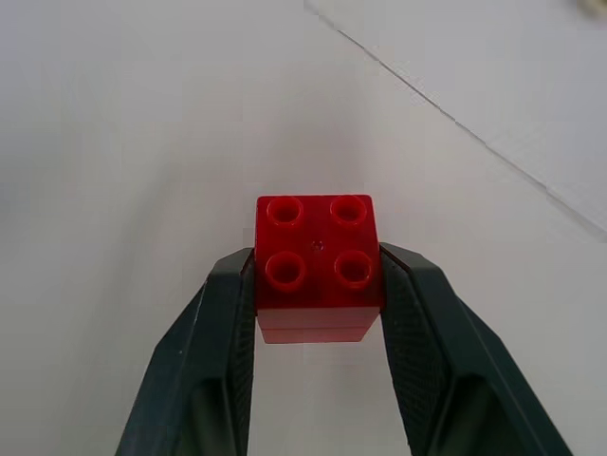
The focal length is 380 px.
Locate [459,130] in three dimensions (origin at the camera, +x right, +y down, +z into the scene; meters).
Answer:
(0.099, -0.059, 0.228)

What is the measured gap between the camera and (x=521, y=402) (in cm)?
5.6

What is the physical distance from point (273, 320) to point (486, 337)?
0.048m

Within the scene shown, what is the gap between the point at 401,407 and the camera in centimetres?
7.4

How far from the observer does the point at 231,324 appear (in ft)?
0.209

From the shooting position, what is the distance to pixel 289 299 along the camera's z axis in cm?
8.4

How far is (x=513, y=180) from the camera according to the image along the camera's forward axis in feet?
0.699

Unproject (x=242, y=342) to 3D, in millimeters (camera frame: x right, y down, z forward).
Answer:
(-10, 20, 67)

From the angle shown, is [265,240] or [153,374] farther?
[265,240]

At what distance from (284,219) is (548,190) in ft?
0.617

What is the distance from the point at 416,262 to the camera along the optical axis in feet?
0.259

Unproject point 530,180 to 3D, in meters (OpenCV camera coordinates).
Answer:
(0.134, -0.027, 0.214)

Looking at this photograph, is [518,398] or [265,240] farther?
[265,240]

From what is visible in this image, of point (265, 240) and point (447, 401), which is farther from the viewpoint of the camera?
point (265, 240)

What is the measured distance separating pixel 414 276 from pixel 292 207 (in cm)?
3.5

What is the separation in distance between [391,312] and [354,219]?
25 millimetres

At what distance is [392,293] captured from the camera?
8.1 cm

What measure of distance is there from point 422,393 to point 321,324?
0.036 meters

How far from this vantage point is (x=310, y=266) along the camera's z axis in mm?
86

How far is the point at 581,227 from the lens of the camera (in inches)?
7.80

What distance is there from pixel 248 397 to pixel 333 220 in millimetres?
43
